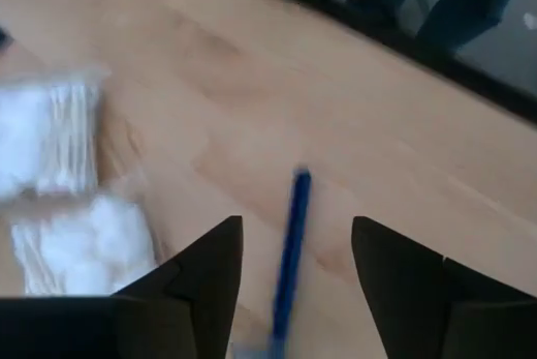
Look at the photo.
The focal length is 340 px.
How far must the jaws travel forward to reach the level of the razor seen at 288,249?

Roughly 7.0 centimeters.

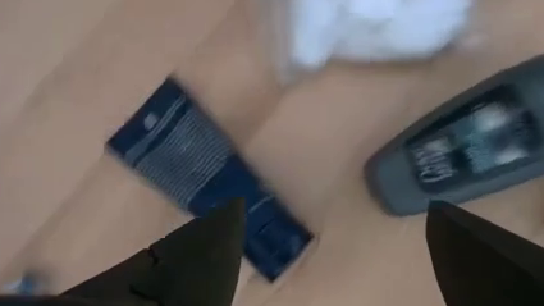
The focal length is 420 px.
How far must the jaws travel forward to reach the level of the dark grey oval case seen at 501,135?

Roughly 5.6 centimeters.

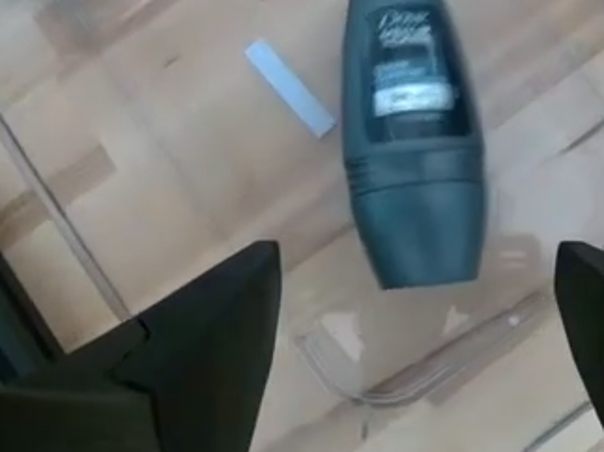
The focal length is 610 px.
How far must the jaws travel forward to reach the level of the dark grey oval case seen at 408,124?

Roughly 8.3 centimeters.

